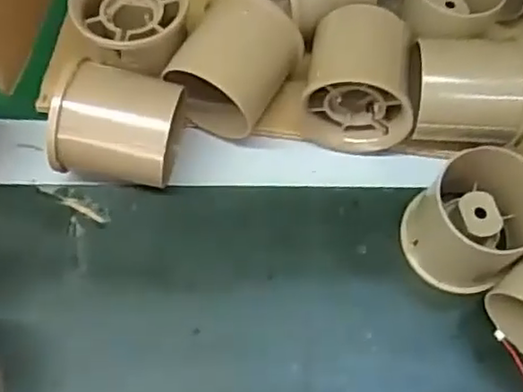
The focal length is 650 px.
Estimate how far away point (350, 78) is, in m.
0.306
